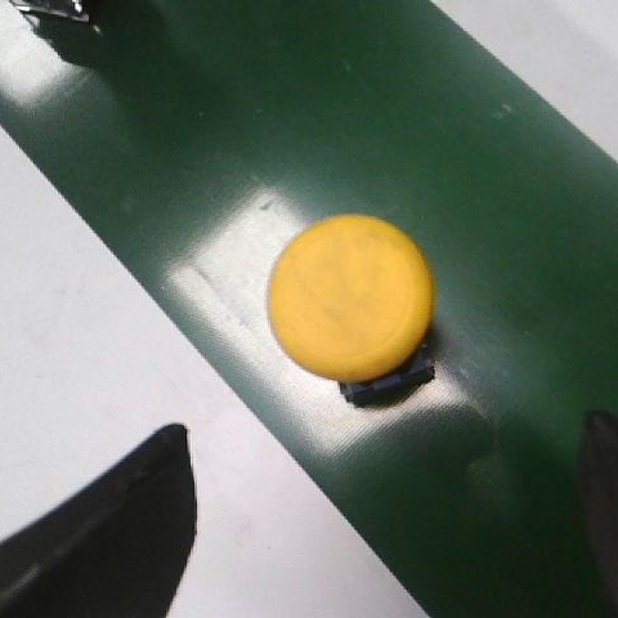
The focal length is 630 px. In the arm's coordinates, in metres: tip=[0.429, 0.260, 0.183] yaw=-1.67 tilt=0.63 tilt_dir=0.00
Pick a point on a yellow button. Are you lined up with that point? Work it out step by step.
Yellow button: at (350, 299)
Going straight down, the gripper lands at: (418, 468)
Offset right in the picture ≈ -0.012 m
Offset up in the picture ≈ 0.038 m
Picture right, in the arm's axes = (cos(yaw), sin(yaw)) = (cos(-1.67), sin(-1.67)) = (-0.099, -0.995)
Picture up, in the arm's axes = (-sin(yaw), cos(yaw)) = (0.995, -0.099)
Move = offset right × picture right + offset up × picture up = -0.012 × (-0.099, -0.995) + 0.038 × (0.995, -0.099) = (0.039, 0.008) m
New position = tip + move = (0.429, 0.260) + (0.039, 0.008) = (0.468, 0.268) m
Length of the move = √(0.039² + 0.008²) = 0.040 m
Lined up (within 0.02 m)? 0.040 ≥ 0.02, so no
